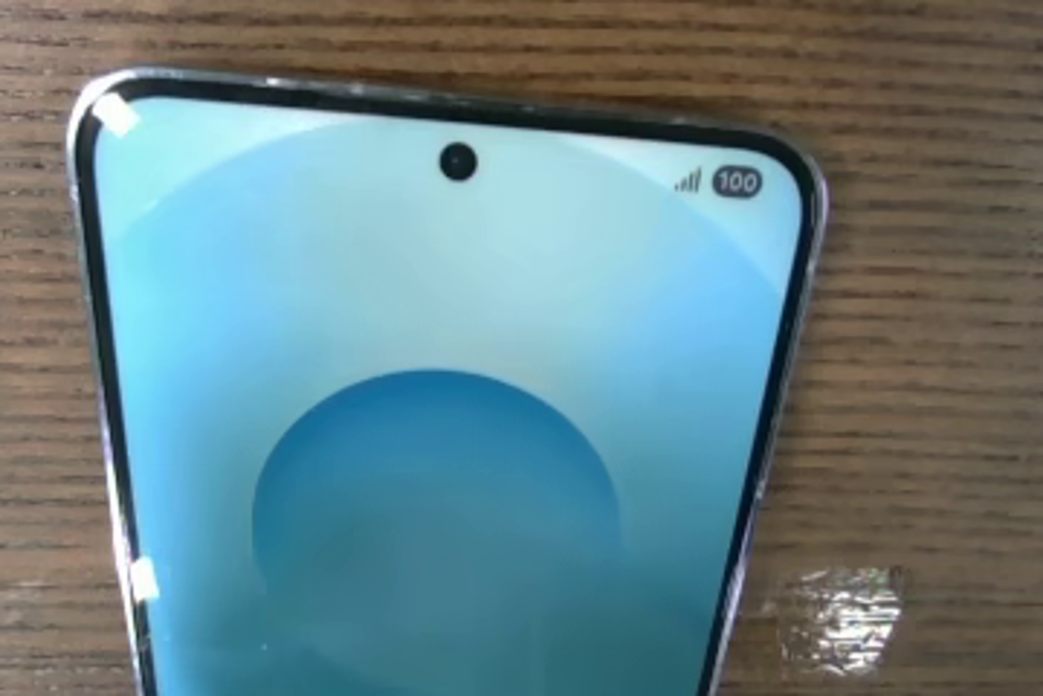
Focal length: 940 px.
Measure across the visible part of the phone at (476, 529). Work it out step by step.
Actual span ≈ 7.2 cm
Edge pixels: (117, 529), (748, 529)
Span in pixels = 748 − 117 = 631 px
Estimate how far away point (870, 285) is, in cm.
10.6
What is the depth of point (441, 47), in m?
0.092
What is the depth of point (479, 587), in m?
0.110
